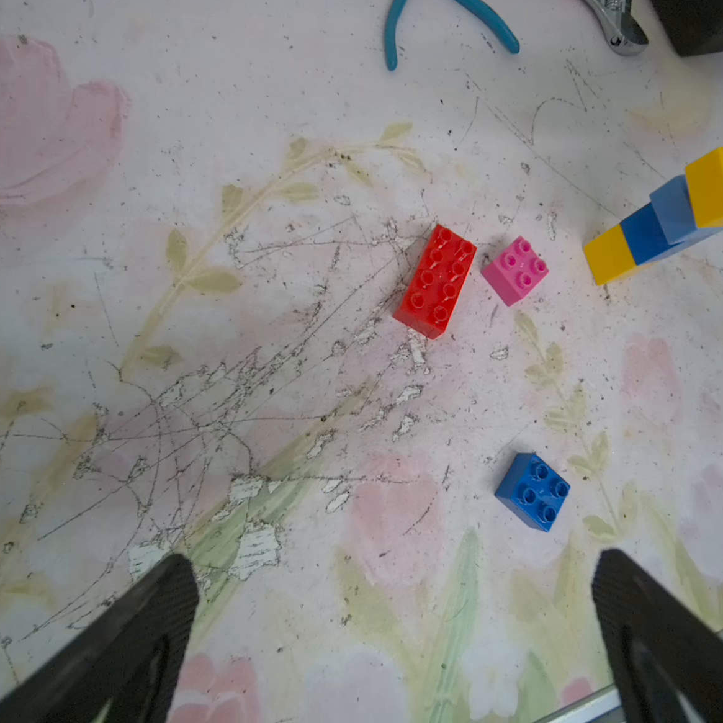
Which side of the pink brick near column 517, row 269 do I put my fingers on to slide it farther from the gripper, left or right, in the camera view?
Left
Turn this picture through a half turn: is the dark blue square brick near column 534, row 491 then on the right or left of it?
Left
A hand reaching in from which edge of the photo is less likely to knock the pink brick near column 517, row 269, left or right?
Left
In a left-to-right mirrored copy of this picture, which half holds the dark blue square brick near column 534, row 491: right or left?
Left
